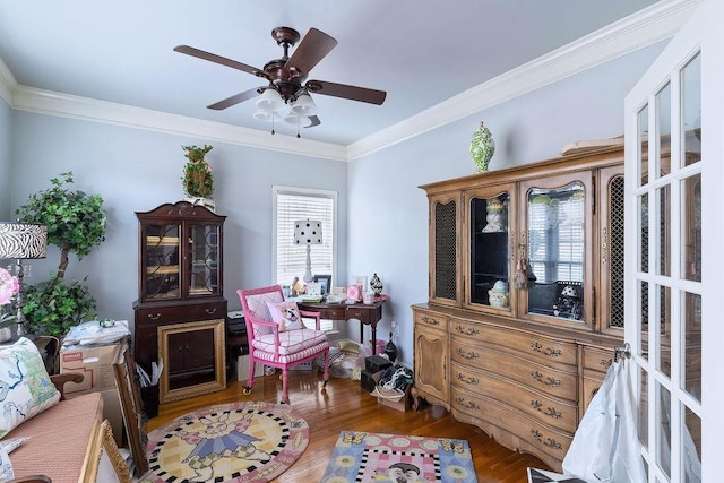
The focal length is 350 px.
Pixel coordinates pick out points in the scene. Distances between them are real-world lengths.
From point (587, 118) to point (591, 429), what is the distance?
1858 mm

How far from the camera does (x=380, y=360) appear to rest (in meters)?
3.36

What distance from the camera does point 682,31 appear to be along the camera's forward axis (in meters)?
0.97

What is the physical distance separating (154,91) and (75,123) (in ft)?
2.96

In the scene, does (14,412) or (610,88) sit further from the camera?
(610,88)

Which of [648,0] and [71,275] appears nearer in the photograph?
[648,0]

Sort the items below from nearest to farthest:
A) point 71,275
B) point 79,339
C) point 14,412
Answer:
point 14,412
point 79,339
point 71,275

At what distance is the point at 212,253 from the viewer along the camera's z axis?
11.7ft

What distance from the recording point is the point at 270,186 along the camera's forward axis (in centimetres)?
419

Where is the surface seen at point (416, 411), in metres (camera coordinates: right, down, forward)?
(0.46, 1.42, 2.92)

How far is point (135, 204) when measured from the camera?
136 inches

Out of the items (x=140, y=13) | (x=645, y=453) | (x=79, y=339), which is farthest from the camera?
(x=79, y=339)

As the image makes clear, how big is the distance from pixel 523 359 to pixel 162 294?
3.11 metres

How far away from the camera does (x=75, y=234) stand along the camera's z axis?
2.92m

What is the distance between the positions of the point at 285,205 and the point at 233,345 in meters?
1.73

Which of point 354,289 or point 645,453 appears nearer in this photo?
point 645,453

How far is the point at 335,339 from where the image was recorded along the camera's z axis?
4543 mm

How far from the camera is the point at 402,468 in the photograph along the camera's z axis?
217 centimetres

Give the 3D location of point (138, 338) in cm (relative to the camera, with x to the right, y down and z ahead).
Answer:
(-197, 86, 307)

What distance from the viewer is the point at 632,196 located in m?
1.42

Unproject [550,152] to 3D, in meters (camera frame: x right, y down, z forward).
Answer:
(1.33, -0.63, 2.47)

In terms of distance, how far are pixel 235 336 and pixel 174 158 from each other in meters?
1.95

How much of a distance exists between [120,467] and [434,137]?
133 inches
